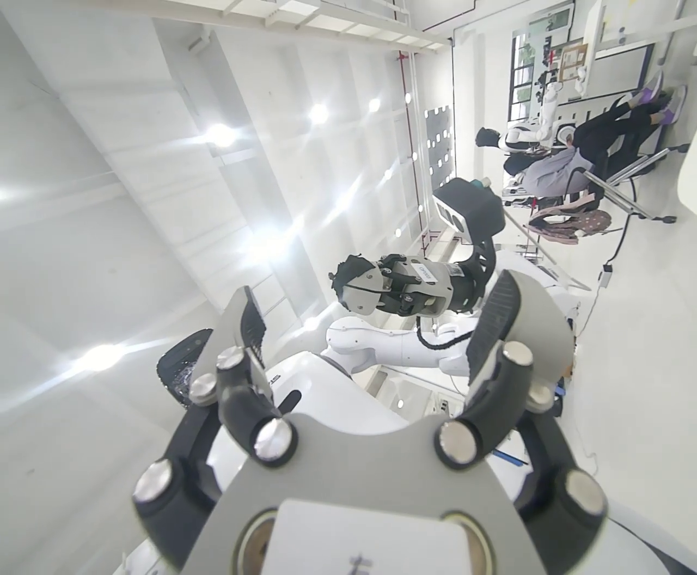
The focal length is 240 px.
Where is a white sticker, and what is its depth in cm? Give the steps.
Pixel: (316, 538)
Endpoints: (271, 537), (465, 537)
Apparent size = 465 - 271 = 194 px
Physical size ~ 3.3 cm
Distance = focal length * physical size / apparent size = 240 * 3.3 / 194 = 4.1 cm
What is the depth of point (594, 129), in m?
1.985
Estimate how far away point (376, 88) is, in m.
5.506
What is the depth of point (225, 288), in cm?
386.0
